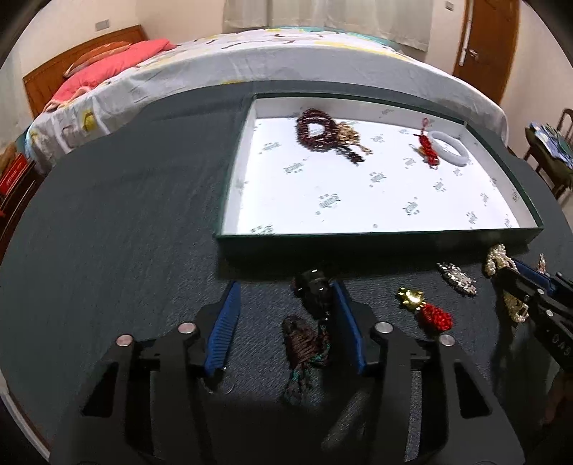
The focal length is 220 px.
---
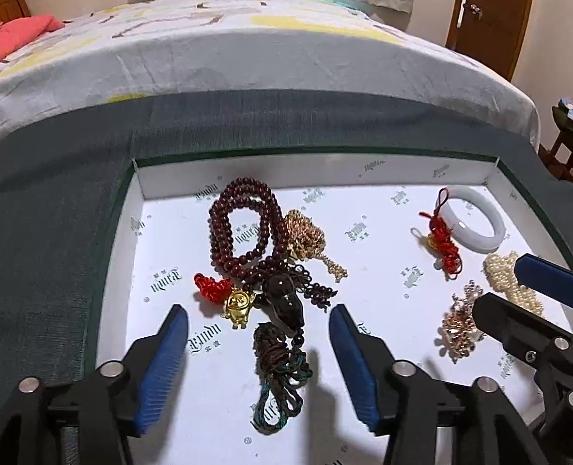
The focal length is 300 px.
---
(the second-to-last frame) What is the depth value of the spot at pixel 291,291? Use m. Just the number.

0.129

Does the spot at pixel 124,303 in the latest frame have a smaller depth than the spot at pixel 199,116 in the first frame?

Yes

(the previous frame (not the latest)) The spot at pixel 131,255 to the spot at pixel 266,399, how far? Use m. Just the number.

0.141

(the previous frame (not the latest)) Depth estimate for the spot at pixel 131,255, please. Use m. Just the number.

0.141

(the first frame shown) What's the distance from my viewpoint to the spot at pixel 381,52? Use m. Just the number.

0.391

